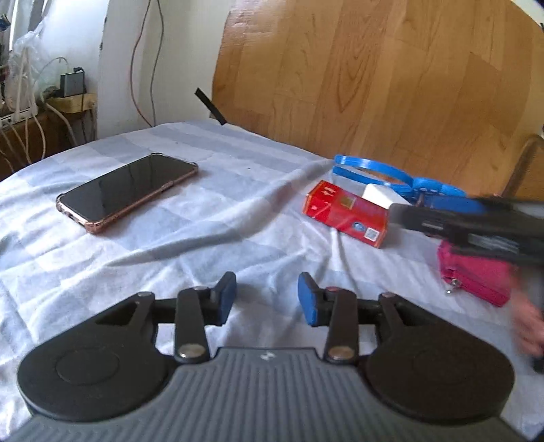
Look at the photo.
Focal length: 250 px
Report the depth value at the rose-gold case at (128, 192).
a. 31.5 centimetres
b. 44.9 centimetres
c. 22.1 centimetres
c.
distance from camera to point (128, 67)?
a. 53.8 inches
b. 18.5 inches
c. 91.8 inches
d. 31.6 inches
b.
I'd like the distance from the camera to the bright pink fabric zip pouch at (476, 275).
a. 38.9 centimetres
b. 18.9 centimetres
b.
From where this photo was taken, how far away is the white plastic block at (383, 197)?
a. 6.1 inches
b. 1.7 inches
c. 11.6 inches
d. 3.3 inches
c.
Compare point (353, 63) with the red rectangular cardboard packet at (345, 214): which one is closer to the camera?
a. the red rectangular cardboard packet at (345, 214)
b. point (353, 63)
a.
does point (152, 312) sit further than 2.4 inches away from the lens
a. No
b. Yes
b.
